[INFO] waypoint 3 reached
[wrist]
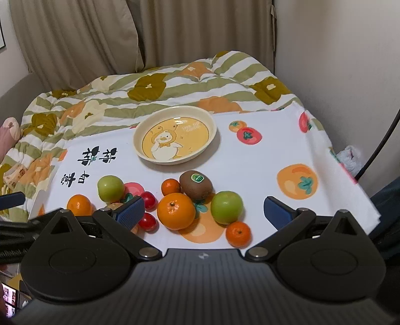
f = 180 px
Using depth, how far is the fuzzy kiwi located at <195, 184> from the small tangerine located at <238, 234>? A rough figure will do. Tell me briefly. Roughly 11cm in a straight line.
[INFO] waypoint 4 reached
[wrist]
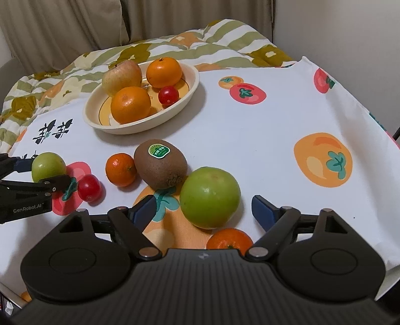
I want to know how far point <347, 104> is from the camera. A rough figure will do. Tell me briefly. Somewhere near 20cm.
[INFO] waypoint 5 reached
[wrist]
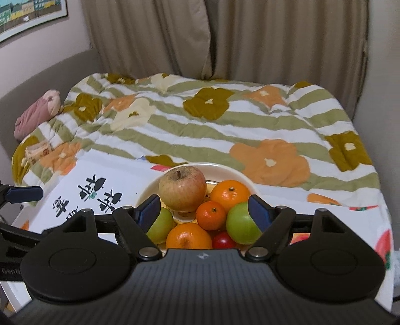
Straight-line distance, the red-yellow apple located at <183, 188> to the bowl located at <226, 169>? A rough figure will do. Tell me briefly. About 9cm, straight-line.
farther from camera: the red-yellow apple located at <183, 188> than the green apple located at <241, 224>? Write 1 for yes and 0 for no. 1
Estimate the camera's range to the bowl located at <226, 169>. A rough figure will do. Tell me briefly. The camera is 32cm from the bowl located at <226, 169>.
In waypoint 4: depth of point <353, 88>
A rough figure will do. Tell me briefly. I'd estimate 57cm.
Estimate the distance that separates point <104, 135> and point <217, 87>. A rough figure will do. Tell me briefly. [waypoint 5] I get 65cm.
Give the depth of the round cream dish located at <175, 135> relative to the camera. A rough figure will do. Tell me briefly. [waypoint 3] 45cm or so.
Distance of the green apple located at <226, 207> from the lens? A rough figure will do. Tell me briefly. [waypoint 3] The camera is 27cm from the green apple located at <226, 207>.
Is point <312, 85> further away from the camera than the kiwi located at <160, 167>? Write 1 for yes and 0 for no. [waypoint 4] 1
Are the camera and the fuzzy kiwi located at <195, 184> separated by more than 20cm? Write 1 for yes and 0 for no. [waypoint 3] 1
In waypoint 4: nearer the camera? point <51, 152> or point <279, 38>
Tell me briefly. Going with point <51, 152>.
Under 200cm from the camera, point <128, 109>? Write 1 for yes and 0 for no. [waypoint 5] 1
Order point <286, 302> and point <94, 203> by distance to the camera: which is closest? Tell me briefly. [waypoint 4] Point <286, 302> is nearer the lens.
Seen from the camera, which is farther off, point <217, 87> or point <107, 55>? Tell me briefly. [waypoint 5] Point <107, 55> sits farther back.
